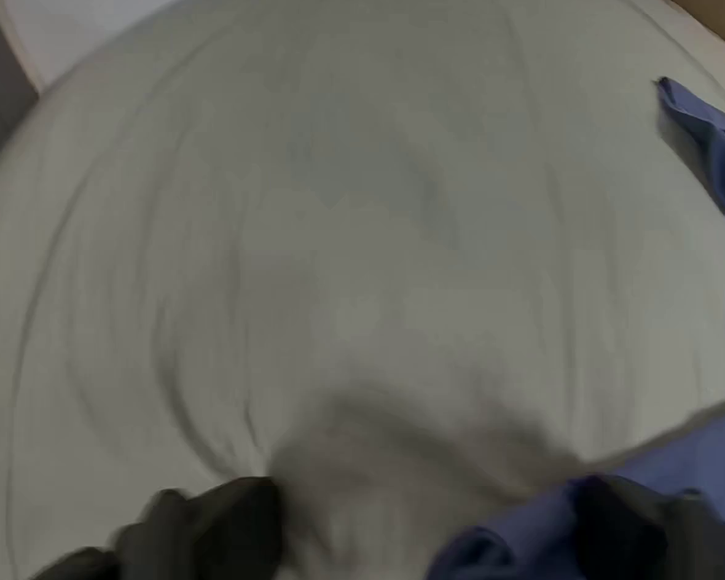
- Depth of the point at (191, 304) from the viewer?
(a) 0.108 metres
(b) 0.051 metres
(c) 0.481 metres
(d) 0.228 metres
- (a)
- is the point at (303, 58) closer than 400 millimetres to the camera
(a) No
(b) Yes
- (b)
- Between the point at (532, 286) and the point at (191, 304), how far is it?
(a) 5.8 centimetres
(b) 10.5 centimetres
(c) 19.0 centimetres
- (b)
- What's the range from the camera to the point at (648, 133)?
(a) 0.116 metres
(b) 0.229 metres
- (a)
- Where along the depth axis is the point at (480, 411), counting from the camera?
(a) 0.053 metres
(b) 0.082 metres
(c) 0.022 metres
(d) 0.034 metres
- (b)
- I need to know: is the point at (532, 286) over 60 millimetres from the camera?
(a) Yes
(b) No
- (a)
